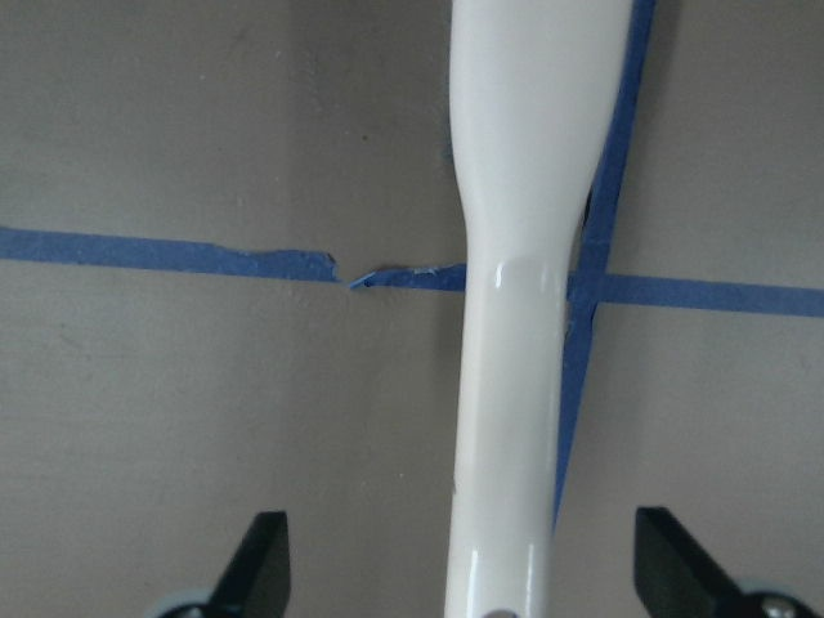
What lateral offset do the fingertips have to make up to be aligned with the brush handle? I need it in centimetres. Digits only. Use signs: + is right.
+1.4

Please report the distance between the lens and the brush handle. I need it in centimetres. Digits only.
12.8

